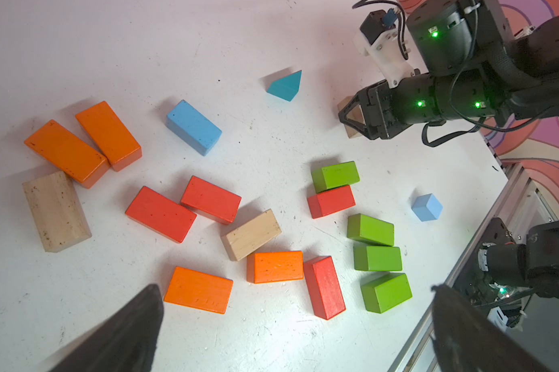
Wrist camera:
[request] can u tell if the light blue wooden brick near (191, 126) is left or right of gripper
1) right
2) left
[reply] 2) left
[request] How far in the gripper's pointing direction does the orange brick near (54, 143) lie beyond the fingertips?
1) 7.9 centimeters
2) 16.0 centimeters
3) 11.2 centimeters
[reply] 2) 16.0 centimeters
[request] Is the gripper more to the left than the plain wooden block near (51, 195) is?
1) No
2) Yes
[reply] 1) No
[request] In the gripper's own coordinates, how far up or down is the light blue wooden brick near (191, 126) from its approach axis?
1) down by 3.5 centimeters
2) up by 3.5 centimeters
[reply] 1) down by 3.5 centimeters
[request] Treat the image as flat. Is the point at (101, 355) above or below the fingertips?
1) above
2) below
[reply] 2) below
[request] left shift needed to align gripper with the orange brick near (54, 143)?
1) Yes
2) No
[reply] 1) Yes
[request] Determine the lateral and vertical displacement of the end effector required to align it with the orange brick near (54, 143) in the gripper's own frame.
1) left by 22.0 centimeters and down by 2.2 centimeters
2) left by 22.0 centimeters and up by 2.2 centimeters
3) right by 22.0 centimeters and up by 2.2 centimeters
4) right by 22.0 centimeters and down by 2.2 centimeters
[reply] 1) left by 22.0 centimeters and down by 2.2 centimeters
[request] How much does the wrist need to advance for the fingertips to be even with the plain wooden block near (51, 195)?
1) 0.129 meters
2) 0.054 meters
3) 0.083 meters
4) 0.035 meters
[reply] 1) 0.129 meters
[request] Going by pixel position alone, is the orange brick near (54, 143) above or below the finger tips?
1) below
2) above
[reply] 2) above
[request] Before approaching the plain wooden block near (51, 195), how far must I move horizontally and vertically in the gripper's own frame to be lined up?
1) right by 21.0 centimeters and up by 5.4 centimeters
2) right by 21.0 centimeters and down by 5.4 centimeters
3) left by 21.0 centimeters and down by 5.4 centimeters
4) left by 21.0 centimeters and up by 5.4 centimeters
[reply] 3) left by 21.0 centimeters and down by 5.4 centimeters
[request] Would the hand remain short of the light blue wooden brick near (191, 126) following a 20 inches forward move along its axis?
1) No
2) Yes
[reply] 1) No
